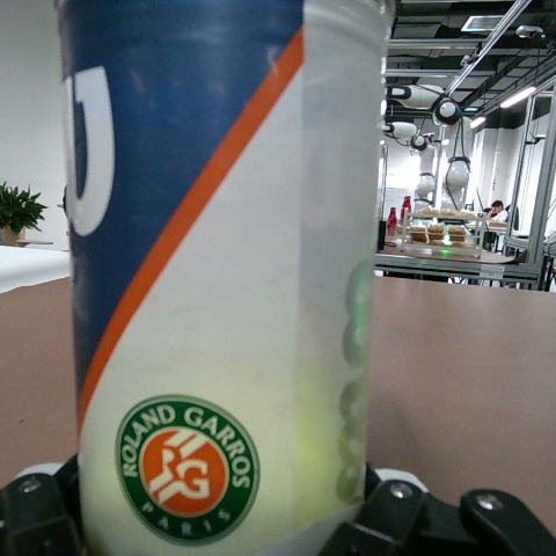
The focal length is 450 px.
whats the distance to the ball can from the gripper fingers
Looks like 10.5 cm.
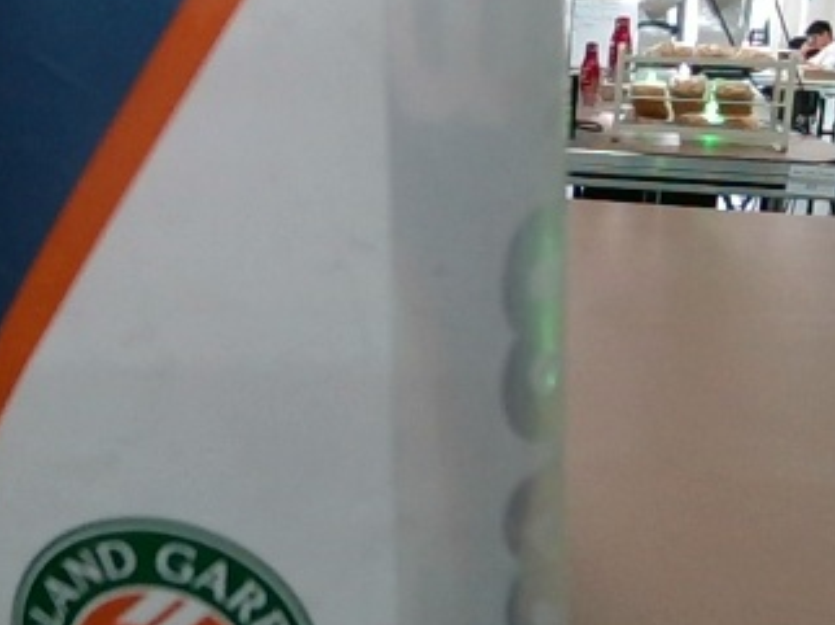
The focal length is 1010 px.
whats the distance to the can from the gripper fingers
Looks like 10.4 cm.
